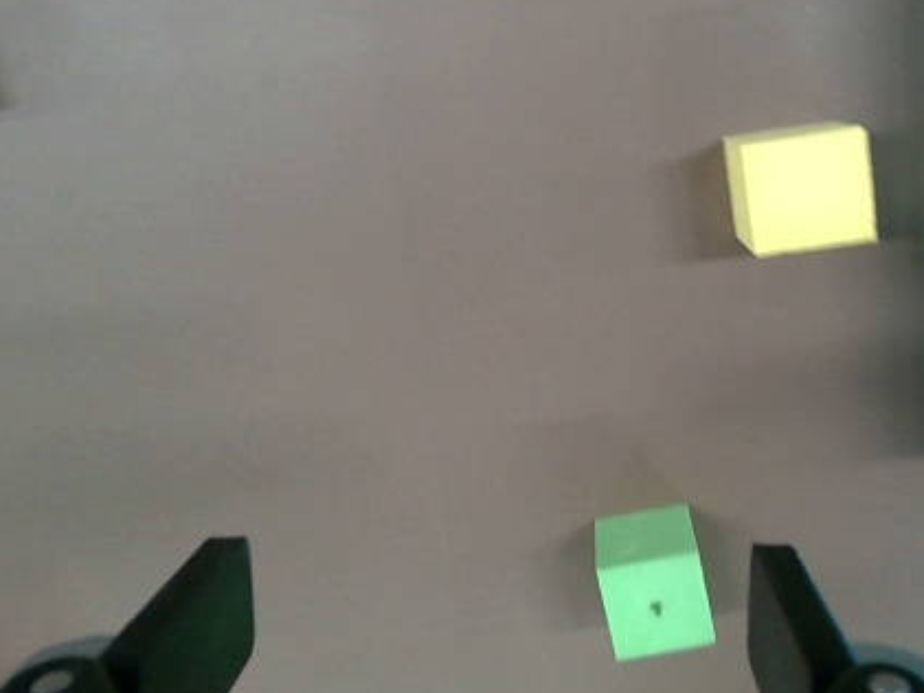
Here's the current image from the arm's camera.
The breadth of the green cube at (652, 582) is about 6.1 cm.
Seen from the camera, the yellow cube at (802, 185) lies at a depth of 43.7 cm.
The green cube at (652, 582) has a depth from the camera of 48.9 cm.
The real-world distance between the yellow cube at (802, 185) and the green cube at (652, 582) is approximately 24.2 cm.
